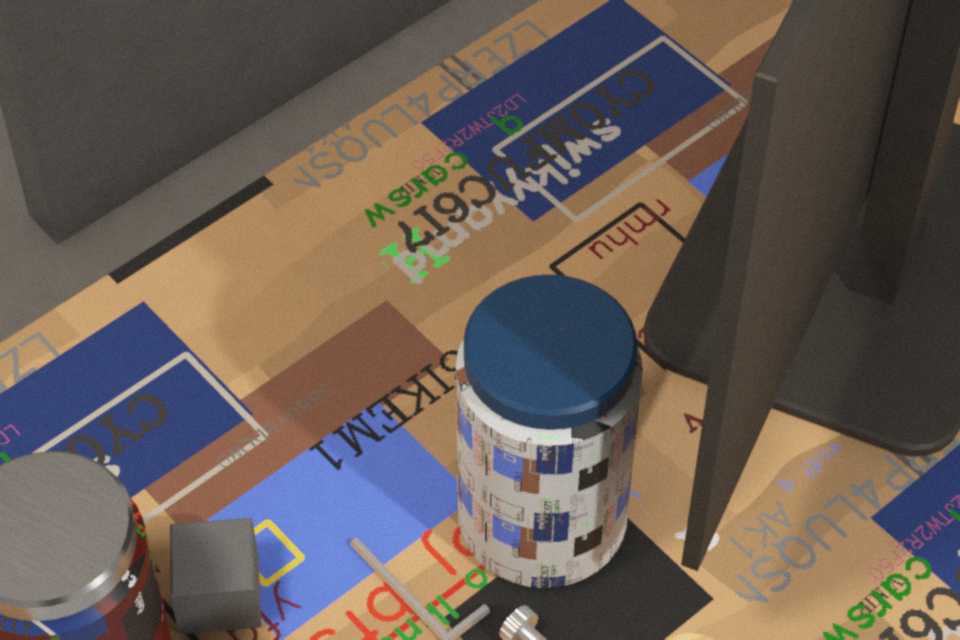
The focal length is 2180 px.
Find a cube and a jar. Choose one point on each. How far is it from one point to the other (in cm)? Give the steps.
Cube: pixel (215, 575), depth ≈ 101.2 cm
Jar: pixel (546, 429), depth ≈ 94.2 cm
Offset across the image ≈ 16.7 cm
Depth offset = 101.2 - 94.2 = 7.0 cm
Total distance = √(offset across the image² + depth offset²) = √(16.7² + 7.0²) = 18.1 cm
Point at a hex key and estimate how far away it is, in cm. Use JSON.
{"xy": [414, 601], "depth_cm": 104.3}
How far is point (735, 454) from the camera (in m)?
0.951
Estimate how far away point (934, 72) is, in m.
1.004
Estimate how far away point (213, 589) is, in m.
1.008
